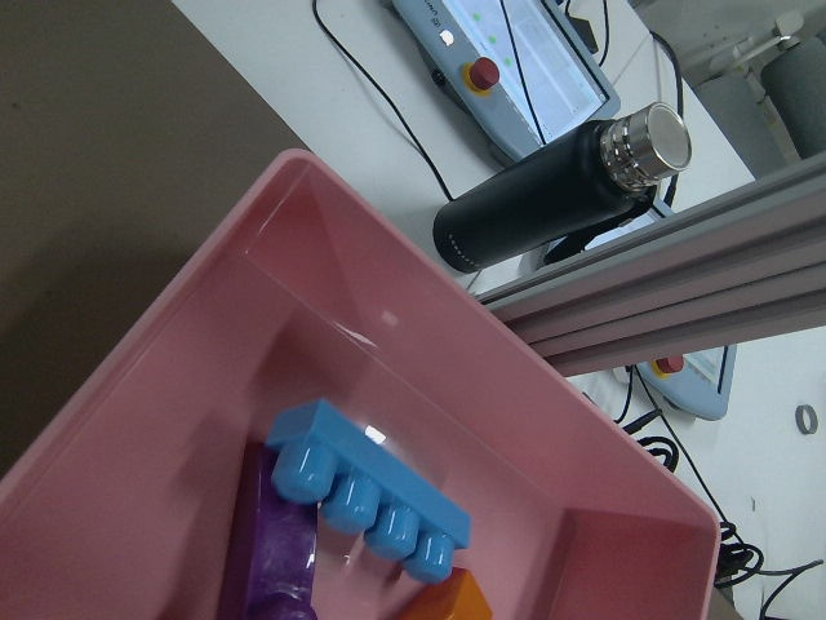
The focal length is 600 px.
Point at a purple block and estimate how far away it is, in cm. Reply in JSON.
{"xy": [271, 554], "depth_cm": 27.0}
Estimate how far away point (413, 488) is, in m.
0.320
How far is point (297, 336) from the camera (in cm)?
34.2
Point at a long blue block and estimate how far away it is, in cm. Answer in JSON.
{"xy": [331, 465], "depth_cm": 28.7}
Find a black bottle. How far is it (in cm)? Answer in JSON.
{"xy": [595, 175], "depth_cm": 41.8}
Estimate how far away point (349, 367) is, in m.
0.356
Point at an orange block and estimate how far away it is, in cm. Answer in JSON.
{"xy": [454, 599], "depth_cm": 32.7}
